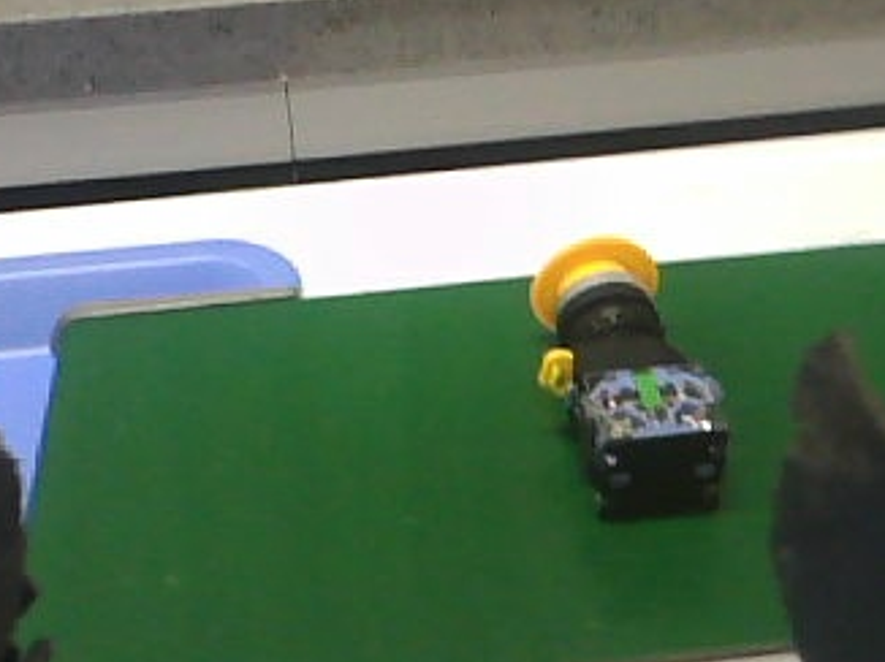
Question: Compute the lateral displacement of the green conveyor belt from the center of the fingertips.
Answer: About 0.8 in left, I think.

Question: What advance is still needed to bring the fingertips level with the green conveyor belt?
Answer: 8.4 in in the pointing direction.

